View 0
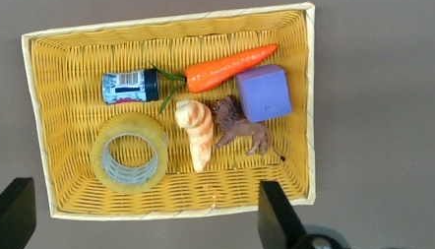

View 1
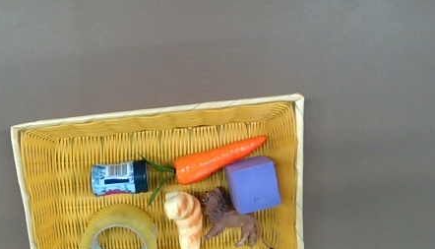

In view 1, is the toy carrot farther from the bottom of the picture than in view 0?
No.
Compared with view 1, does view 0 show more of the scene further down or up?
Down.
